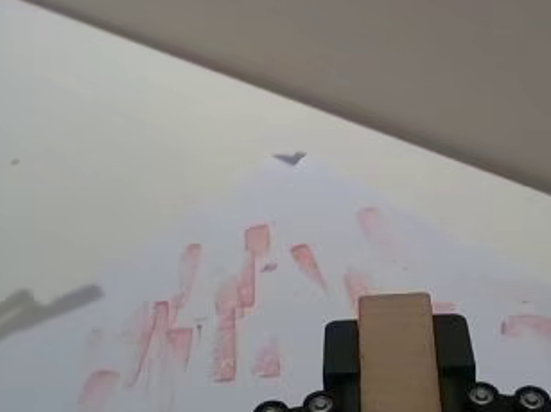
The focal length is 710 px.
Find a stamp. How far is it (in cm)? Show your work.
Position in the image: (401, 409)
Edges: (362, 391), (441, 387)
Size in the image = √((441 − 362)² + (391 − 387)²) = 79 px
Actual size ≈ 1.6 cm
Distance from the camera = focal length × actual size ÷ size in the image = 710 × 1.6 ÷ 79 = 14.4 cm
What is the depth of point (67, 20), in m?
0.55
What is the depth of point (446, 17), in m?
0.41
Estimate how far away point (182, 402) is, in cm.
29.3
